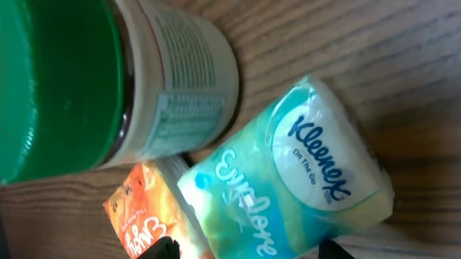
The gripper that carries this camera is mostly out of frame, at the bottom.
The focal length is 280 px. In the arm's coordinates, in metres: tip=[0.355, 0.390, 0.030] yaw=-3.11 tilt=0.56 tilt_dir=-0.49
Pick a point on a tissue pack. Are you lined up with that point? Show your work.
Tissue pack: at (282, 182)
Spot straight below the gripper: (263, 244)
Error right in the picture ≈ 0.007 m
Error up in the picture ≈ 0.025 m
Picture right, in the arm's axes = (cos(yaw), sin(yaw)) = (cos(-3.11), sin(-3.11)) = (-1.000, -0.032)
Picture up, in the arm's axes = (-sin(yaw), cos(yaw)) = (0.032, -1.000)
Move = error right × picture right + error up × picture up = 0.007 × (-1.000, -0.032) + 0.025 × (0.032, -1.000) = (-0.006, -0.025) m
Target = tip + move = (0.355, 0.390) + (-0.006, -0.025) = (0.349, 0.365) m
Distance to move = √((-0.006)² + (-0.025)²) = 0.026 m
Lined up (within 0.02 m)? 0.026 ≥ 0.02, so no
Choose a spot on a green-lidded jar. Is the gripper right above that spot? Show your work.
Green-lidded jar: at (62, 85)
Spot straight below the gripper: (263, 244)
Error right in the picture ≈ -0.028 m
Error up in the picture ≈ 0.055 m
Picture right, in the arm's axes = (cos(yaw), sin(yaw)) = (cos(-3.11), sin(-3.11)) = (-1.000, -0.032)
Picture up, in the arm's axes = (-sin(yaw), cos(yaw)) = (0.032, -1.000)
Move = error right × picture right + error up × picture up = -0.028 × (-1.000, -0.032) + 0.055 × (0.032, -1.000) = (0.030, -0.054) m
Target = tip + move = (0.355, 0.390) + (0.030, -0.054) = (0.385, 0.336) m
Distance to move = √(0.030² + (-0.054)²) = 0.062 m
Lined up (within 0.02 m)? 0.062 ≥ 0.02, so no
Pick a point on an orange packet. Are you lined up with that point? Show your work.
Orange packet: at (142, 224)
Spot straight below the gripper: (263, 244)
Error right in the picture ≈ -0.064 m
Error up in the picture ≈ -0.006 m, after correcting for the viewing angle (in raw pixels, the point is above the landing spot)
Picture right, in the arm's axes = (cos(yaw), sin(yaw)) = (cos(-3.11), sin(-3.11)) = (-1.000, -0.032)
Picture up, in the arm's axes = (-sin(yaw), cos(yaw)) = (0.032, -1.000)
Move = error right × picture right + error up × picture up = -0.064 × (-1.000, -0.032) + (-0.006) × (0.032, -1.000) = (0.064, 0.008) m
Target = tip + move = (0.355, 0.390) + (0.064, 0.008) = (0.419, 0.398) m
Distance to move = √(0.064² + 0.008²) = 0.064 m
Lined up (within 0.02 m)? 0.064 ≥ 0.02, so no
